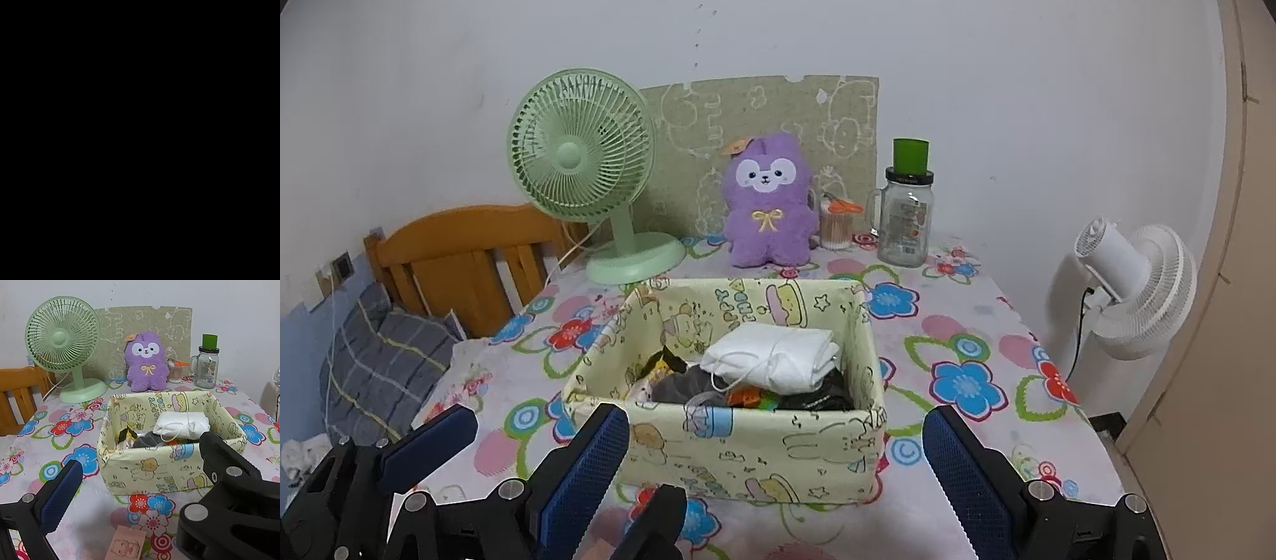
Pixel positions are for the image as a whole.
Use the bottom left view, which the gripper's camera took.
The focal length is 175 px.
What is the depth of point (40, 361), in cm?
39.3
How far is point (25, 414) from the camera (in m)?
0.656
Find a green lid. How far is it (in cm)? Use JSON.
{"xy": [210, 342], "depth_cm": 51.6}
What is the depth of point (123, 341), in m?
0.611
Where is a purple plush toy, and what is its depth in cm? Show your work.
Location: (148, 363)
Opposite edges: (127, 364), (166, 359)
Size in pixels = sqrt((166 - 127)^2 + (364 - 359)^2) = 39 px
Real size: about 13.0 cm
Distance = focal length * real size / size in pixels = 175 * 13.0 / 39 = 58.3 cm
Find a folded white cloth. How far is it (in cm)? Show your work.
Location: (182, 424)
Opposite edges: (154, 425), (210, 425)
Size in pixels = 210 - 154 = 56 px
Real size: about 8.7 cm
Distance = focal length * real size / size in pixels = 175 * 8.7 / 56 = 27.2 cm
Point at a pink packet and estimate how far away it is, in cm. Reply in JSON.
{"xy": [123, 550], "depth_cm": 15.8}
